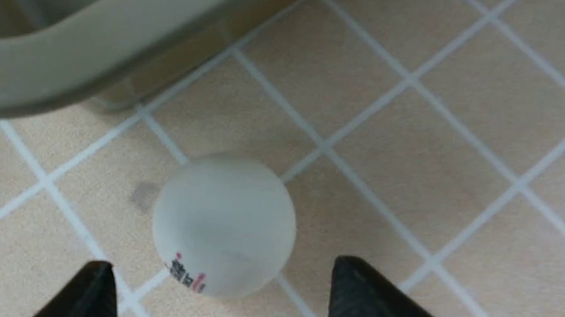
width of the ball at pixel [224, 215] (cm): 4
estimated depth of the ball at pixel [224, 215] (cm): 14
